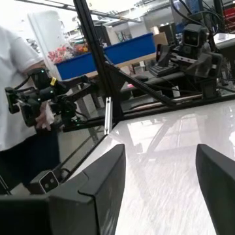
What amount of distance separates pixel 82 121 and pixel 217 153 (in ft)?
2.981

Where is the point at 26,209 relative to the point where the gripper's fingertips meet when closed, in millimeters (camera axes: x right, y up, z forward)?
(-37, 4, -71)

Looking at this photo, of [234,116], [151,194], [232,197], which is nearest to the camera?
[232,197]

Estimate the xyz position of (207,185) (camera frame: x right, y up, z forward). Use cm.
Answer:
(3.8, -2.9, 8.6)

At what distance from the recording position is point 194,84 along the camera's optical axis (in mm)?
743

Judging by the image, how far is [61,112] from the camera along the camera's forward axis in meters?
0.959

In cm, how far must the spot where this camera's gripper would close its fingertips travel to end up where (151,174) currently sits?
34.9

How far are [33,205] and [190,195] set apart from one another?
34.8cm

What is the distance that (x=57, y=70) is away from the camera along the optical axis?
2653 mm

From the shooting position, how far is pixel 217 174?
0.248ft

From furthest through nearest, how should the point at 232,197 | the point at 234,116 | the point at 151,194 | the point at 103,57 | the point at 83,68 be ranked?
the point at 83,68 → the point at 103,57 → the point at 234,116 → the point at 151,194 → the point at 232,197

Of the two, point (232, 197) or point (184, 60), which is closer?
point (232, 197)

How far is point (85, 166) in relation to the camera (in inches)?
22.89

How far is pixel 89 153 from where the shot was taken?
0.657 m

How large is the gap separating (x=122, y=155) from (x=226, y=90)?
2.474ft

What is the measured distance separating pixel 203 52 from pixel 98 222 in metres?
0.591

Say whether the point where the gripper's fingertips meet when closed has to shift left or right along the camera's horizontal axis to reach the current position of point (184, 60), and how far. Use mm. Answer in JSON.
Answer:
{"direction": "right", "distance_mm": 163}

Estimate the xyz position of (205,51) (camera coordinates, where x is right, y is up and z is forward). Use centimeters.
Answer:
(24.4, 18.4, 56.3)

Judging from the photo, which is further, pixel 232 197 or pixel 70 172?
pixel 70 172

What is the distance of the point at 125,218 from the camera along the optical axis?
34.3cm

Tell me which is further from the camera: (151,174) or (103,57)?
(103,57)

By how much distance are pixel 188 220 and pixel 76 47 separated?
260.7cm

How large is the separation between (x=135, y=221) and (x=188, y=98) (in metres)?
0.575

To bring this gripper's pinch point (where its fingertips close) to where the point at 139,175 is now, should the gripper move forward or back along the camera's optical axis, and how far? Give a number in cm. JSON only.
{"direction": "forward", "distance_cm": 34.2}

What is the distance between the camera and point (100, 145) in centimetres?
69.3

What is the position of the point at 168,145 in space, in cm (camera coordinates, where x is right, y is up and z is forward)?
(13.1, -7.3, 53.2)

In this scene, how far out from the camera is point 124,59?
8.429 ft
